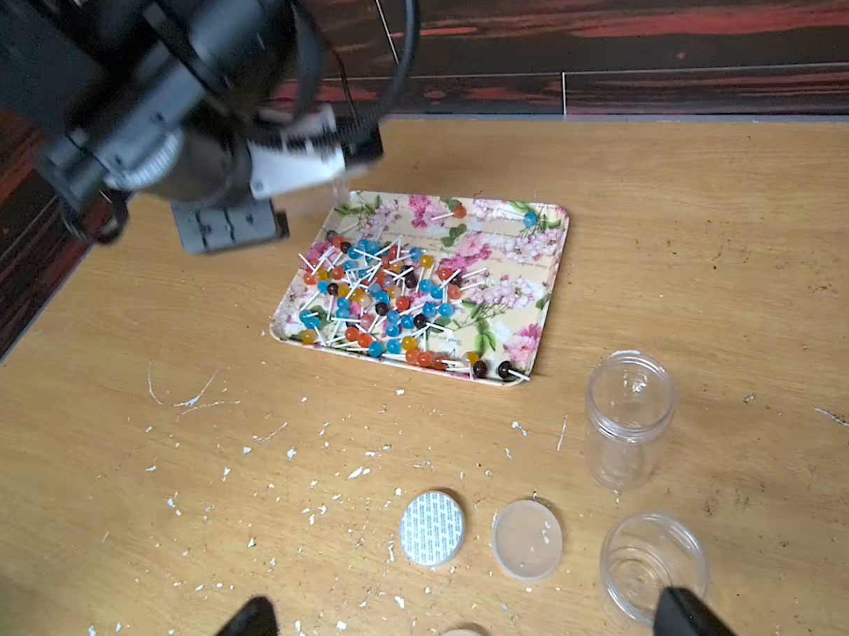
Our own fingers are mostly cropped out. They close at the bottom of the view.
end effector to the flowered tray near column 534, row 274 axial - 16.0 in.
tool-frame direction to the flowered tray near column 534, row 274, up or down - Down.
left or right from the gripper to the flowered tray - Right.
